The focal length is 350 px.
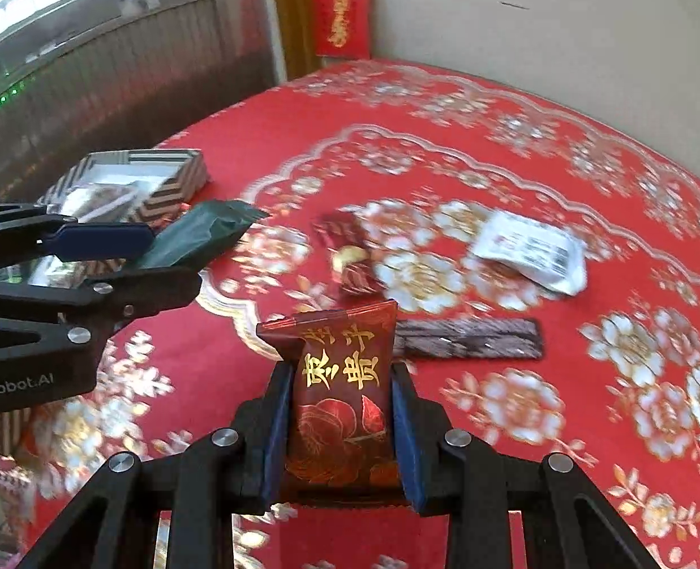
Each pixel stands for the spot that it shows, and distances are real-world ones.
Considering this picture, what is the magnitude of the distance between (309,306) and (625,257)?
265mm

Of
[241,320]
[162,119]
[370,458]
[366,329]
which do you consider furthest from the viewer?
[162,119]

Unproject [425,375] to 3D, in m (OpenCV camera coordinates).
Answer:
(0.042, 0.049, 0.183)

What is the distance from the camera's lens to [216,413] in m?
0.173

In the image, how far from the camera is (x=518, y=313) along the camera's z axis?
204mm

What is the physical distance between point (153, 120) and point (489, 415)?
0.725 metres

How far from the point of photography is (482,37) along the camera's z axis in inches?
18.46

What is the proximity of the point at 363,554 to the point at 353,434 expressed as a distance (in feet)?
0.289

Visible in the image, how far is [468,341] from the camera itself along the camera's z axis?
18.5cm

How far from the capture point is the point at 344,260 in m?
0.223

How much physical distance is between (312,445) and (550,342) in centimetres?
16.8

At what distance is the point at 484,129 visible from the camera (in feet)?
1.215

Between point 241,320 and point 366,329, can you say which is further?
point 241,320

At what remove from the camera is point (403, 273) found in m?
0.230

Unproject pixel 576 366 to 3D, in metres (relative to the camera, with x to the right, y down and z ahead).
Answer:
(0.139, 0.049, 0.176)

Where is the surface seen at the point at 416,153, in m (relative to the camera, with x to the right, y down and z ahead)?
(0.068, -0.133, 0.331)

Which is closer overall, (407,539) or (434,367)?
(407,539)

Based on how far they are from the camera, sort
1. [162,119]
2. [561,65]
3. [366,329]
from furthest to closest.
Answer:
[162,119] > [561,65] > [366,329]

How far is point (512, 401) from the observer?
16.9 cm

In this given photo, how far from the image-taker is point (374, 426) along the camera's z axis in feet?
0.307

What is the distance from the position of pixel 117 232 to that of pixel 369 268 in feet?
0.495
